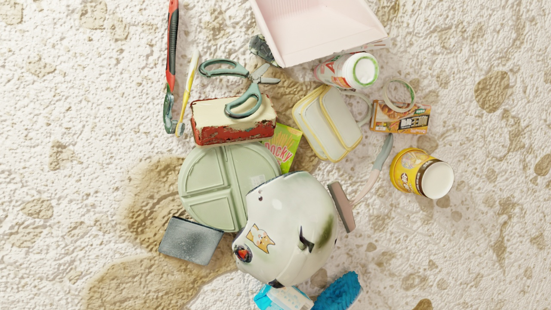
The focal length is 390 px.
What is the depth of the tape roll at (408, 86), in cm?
94.7
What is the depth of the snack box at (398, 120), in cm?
97.5
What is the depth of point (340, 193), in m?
0.922
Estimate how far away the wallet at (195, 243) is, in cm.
86.6
